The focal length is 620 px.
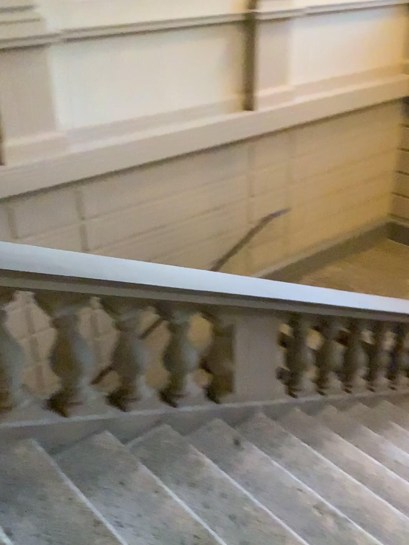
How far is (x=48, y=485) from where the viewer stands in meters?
2.31

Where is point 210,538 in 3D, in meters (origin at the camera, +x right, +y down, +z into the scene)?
(0.02, 1.00, 2.32)

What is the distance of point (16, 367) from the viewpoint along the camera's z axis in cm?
240

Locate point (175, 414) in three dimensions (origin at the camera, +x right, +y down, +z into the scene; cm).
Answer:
(-15, 72, 315)

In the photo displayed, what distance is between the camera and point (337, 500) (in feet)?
9.72

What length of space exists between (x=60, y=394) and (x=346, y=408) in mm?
2192

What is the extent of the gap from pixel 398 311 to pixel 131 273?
1.88 meters

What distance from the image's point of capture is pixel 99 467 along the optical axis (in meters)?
2.60

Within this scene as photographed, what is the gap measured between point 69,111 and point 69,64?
0.34 m

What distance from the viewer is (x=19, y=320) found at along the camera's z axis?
2321 mm

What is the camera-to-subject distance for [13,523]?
2140 mm

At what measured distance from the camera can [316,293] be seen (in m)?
3.42

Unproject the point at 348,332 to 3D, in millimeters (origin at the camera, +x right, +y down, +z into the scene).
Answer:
(938, 390, 4031)

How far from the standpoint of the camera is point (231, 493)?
266cm

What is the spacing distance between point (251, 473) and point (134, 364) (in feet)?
2.58

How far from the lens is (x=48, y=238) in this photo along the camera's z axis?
492 centimetres

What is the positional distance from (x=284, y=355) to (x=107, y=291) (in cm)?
159

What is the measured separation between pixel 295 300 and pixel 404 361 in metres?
1.62
